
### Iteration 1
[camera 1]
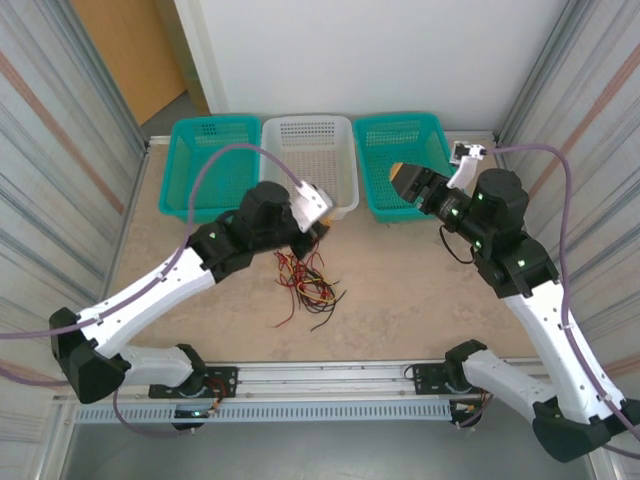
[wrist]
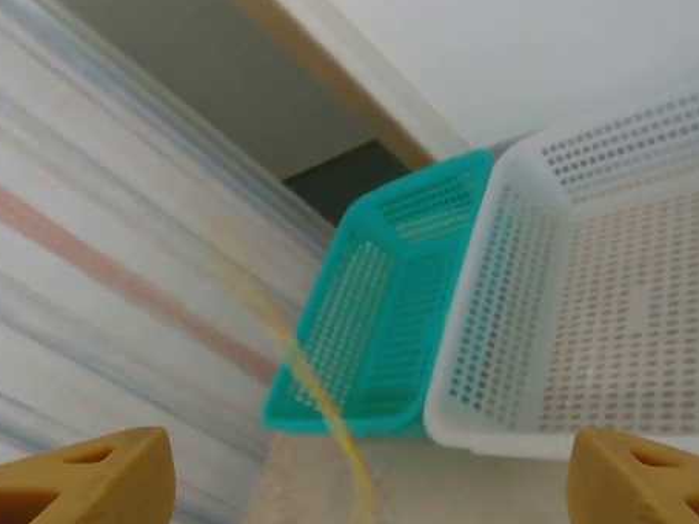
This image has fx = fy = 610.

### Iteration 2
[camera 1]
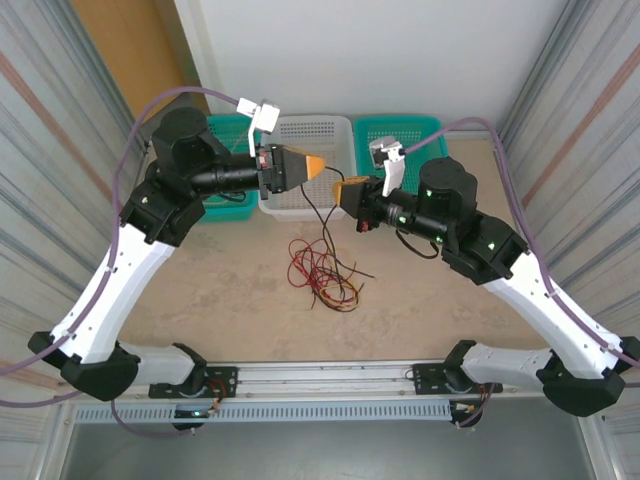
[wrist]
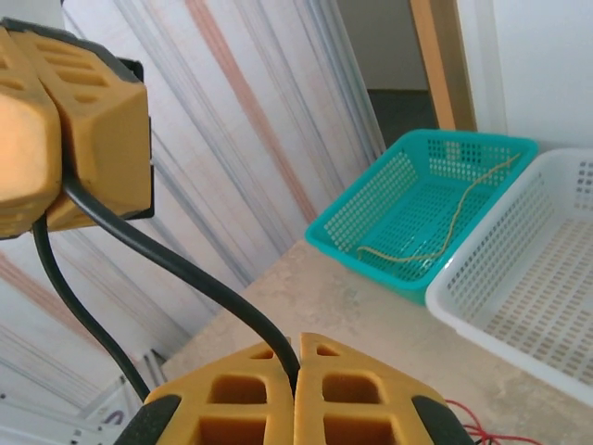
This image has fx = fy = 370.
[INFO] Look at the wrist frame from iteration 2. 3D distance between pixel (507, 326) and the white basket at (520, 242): 13.2 cm
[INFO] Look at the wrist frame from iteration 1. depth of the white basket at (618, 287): 57.8 cm
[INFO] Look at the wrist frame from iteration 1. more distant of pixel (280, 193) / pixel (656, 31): pixel (280, 193)
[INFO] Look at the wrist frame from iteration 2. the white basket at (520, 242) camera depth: 54.3 cm
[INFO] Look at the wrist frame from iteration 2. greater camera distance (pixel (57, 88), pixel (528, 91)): pixel (528, 91)
